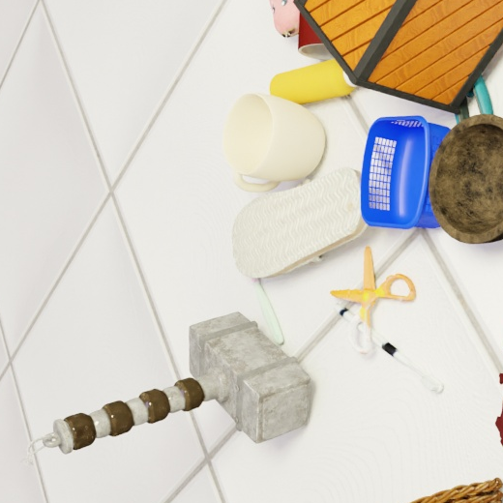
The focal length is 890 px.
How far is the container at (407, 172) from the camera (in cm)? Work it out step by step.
Edges: (405, 116), (405, 229)
True span across the line of sight ≈ 11.8 cm
Span in pixels = 229 − 116 = 113 px
Distance from the camera = focal length × true span ÷ span in pixels = 890 × 11.8 ÷ 113 = 92.9 cm
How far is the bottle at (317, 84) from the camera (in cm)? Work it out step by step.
Edges: (271, 94), (345, 75)
True span across the line of sight ≈ 9.0 cm
Span in pixels = √((345 − 271)² + (94 − 75)²) = 76 px
Distance from the camera = focal length × true span ÷ span in pixels = 890 × 9.0 ÷ 76 = 105.4 cm
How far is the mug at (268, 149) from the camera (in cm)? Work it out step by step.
Edges: (222, 141), (326, 141)
True span across the line of sight ≈ 12.4 cm
Span in pixels = 326 − 222 = 104 px
Distance from the camera = focal length × true span ÷ span in pixels = 890 × 12.4 ÷ 104 = 106.1 cm
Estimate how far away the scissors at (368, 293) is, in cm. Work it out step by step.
Edges: (412, 280), (358, 351)
True span across the line of sight ≈ 9.9 cm
Span in pixels = √((412 − 358)² + (351 − 280)²) = 89 px
Distance from the camera = focal length × true span ÷ span in pixels = 890 × 9.9 ÷ 89 = 99.0 cm
